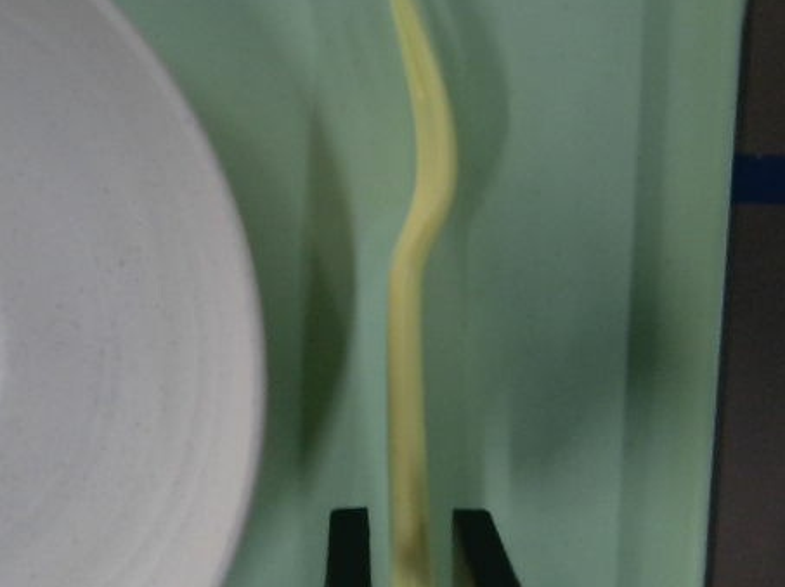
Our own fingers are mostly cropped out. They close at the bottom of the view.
The plate located at <32, 326> is positioned to the gripper's left.
As shown by the wrist cam, the gripper reaches the plate located at <32, 326> in aim by moving up.
Moving straight along its axis, the tool tip reaches the level of the plate located at <32, 326> after 2.0 centimeters.
